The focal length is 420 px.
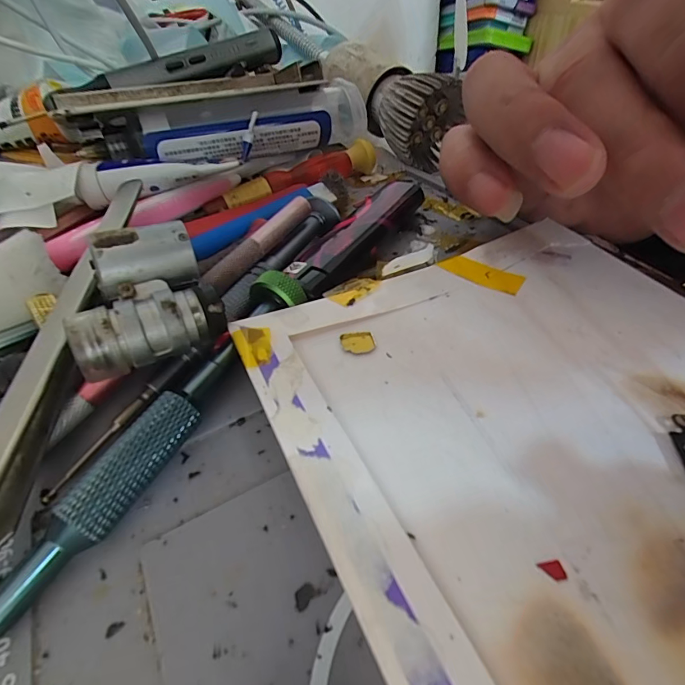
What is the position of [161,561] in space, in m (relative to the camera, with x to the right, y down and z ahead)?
(-0.037, 0.045, 0.086)

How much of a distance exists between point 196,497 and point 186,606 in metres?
0.023

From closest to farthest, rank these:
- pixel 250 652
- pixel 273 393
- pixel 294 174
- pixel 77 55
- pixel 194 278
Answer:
pixel 250 652, pixel 273 393, pixel 194 278, pixel 294 174, pixel 77 55

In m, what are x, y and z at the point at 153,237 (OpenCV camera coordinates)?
(-0.051, -0.028, 0.112)

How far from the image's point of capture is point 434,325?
120mm

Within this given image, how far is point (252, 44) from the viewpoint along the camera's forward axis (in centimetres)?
22.9

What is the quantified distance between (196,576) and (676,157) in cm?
13.9

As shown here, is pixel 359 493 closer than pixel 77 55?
Yes

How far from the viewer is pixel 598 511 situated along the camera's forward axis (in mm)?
78

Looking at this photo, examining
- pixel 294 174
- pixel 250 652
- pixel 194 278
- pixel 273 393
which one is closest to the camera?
pixel 250 652

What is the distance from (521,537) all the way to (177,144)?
0.194m

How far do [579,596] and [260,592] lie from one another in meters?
0.056

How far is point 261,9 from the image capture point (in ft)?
1.002

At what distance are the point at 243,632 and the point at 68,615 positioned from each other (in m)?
0.035

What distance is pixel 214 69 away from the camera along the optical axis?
222 millimetres

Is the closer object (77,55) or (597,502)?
(597,502)

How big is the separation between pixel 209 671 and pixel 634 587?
0.073m

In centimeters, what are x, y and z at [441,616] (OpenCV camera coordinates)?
(1.5, 4.2, 6.4)

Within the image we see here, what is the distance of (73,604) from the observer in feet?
0.269

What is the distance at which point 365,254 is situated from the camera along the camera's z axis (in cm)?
15.0

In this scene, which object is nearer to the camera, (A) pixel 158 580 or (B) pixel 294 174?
(A) pixel 158 580

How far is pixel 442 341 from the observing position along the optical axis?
115mm

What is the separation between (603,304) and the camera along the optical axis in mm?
121
